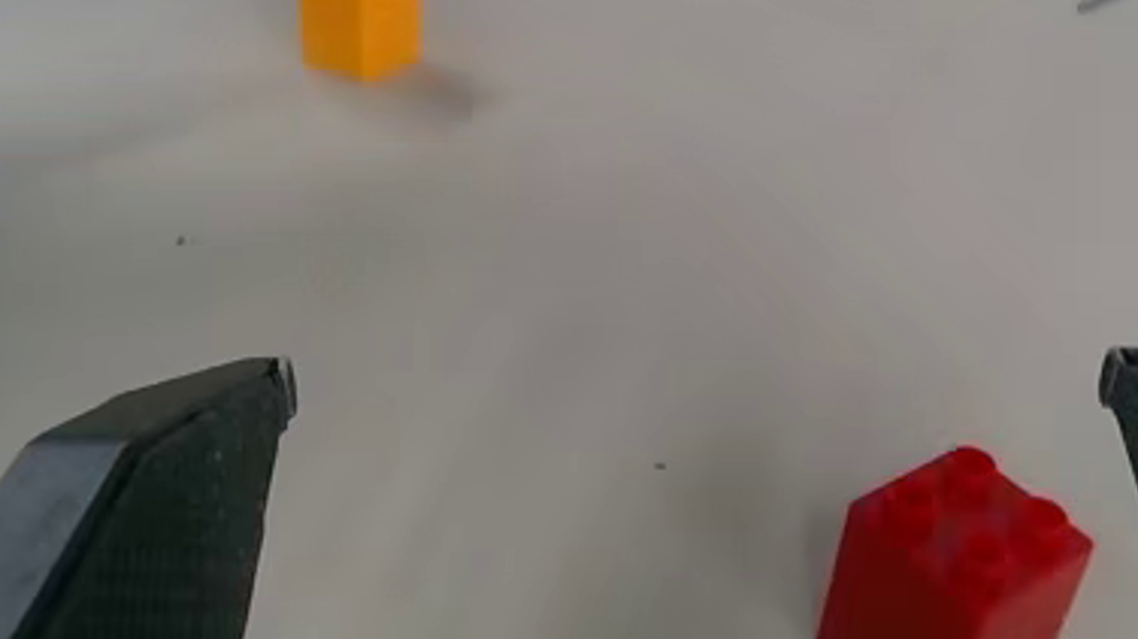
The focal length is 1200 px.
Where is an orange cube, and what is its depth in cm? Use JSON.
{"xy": [364, 7], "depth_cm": 39.9}
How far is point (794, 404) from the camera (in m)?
0.287
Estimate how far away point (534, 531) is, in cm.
24.3
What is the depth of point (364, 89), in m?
0.409
